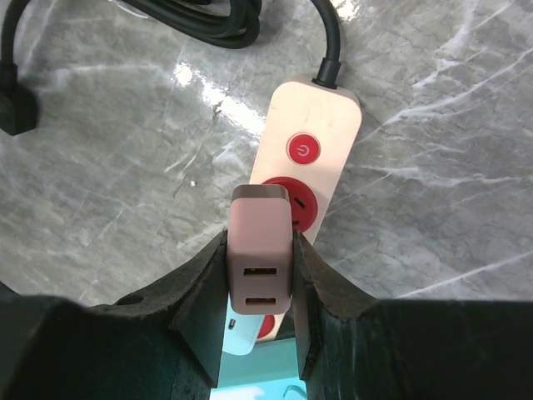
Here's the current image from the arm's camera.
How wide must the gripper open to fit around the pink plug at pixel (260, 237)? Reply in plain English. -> 2.4 cm, roughly.
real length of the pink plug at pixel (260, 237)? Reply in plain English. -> 5.6 cm or so.
